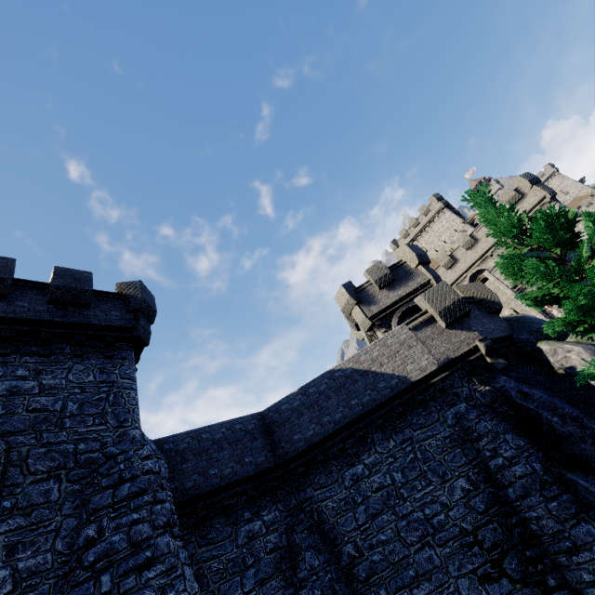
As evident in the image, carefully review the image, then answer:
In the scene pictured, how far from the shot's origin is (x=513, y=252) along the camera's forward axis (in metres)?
9.87

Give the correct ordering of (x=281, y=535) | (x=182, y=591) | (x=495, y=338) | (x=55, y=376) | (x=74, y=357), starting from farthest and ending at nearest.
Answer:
(x=495, y=338)
(x=281, y=535)
(x=74, y=357)
(x=55, y=376)
(x=182, y=591)

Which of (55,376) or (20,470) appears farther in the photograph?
(55,376)

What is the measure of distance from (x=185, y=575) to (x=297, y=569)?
16.2ft

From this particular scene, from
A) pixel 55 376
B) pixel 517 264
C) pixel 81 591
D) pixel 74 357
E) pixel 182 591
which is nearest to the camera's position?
pixel 81 591

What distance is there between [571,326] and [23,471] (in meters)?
15.6

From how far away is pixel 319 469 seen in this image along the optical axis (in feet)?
42.9

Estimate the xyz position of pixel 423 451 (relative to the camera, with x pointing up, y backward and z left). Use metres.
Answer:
(-6.21, -12.02, -5.09)

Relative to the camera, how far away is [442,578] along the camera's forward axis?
396 inches

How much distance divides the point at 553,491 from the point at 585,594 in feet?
7.88

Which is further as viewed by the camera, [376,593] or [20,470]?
[376,593]

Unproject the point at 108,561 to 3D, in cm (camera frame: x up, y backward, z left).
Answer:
(-655, -736, 468)

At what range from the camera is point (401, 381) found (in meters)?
13.2

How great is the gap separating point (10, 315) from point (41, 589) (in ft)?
26.6

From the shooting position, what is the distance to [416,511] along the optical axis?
11.2 metres

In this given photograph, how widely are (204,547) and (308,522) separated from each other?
13.0 feet

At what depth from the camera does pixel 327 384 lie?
1429 cm

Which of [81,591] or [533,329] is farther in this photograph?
[533,329]

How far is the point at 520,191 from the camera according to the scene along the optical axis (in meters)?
31.7

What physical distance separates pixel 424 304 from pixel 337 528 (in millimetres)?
10209

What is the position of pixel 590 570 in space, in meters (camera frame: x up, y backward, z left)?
(-7.46, -8.13, -8.02)

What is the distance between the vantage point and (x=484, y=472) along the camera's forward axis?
1102cm

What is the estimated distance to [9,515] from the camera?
24.1 feet
